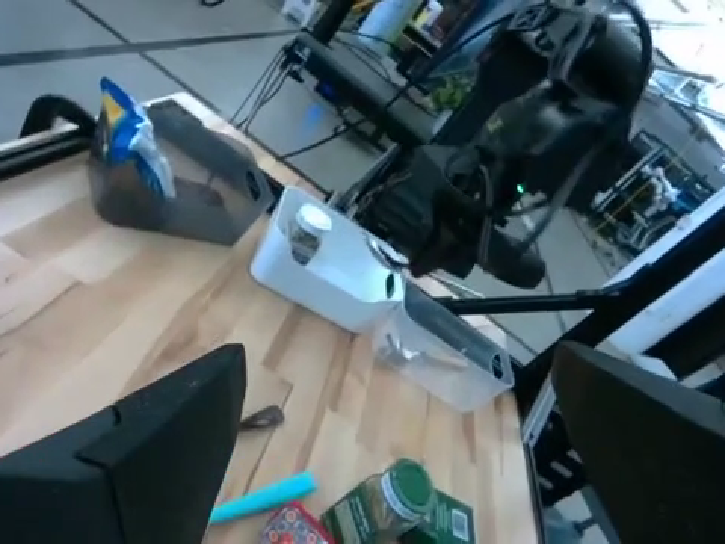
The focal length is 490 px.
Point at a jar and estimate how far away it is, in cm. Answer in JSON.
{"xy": [311, 224], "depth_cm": 57.8}
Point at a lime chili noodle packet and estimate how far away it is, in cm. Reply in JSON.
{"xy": [130, 144], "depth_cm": 48.5}
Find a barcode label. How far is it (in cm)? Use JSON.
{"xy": [459, 520], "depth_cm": 49.5}
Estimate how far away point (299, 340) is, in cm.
59.0
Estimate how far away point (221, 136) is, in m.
0.688
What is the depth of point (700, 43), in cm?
398.6
